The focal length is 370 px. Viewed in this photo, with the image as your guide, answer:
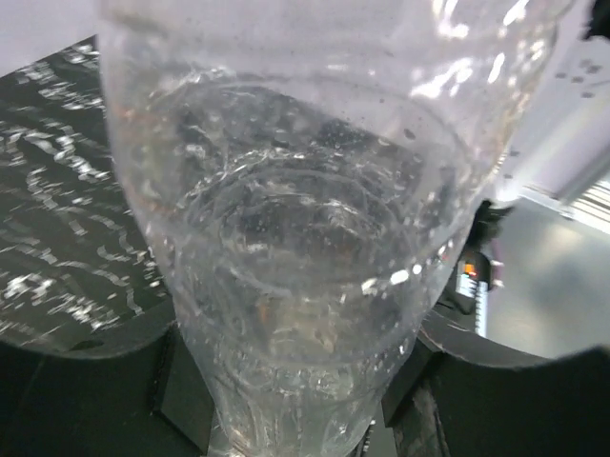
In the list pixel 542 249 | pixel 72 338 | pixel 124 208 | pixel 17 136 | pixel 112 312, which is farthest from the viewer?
pixel 542 249

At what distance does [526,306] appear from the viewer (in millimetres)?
577

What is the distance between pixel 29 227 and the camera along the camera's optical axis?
46.5cm

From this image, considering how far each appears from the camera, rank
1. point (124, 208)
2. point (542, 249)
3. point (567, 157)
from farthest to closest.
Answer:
point (567, 157), point (542, 249), point (124, 208)

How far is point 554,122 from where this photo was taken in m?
0.39

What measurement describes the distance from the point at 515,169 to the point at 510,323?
0.809ft

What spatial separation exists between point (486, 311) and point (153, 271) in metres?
0.47

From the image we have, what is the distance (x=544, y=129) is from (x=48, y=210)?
61.2 centimetres

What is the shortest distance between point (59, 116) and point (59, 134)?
4.6 centimetres

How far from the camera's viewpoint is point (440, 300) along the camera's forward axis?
1.763 feet

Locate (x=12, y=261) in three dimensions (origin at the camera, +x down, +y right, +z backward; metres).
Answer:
(0.035, -0.347, -0.434)

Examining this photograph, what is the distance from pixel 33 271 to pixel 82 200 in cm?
11.9

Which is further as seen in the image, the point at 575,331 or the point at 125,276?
the point at 575,331

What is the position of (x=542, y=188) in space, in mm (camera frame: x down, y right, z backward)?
(-94, 504, -784)

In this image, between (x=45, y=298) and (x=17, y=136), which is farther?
(x=17, y=136)

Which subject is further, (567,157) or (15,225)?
(567,157)

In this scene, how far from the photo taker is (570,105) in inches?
14.77

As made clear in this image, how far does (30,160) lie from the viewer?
0.53 meters

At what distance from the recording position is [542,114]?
0.40m

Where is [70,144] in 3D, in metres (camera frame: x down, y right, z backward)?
(-0.136, -0.365, -0.567)

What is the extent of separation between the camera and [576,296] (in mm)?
616

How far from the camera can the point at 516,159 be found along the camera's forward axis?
0.43 metres

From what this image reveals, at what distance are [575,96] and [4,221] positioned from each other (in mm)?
669
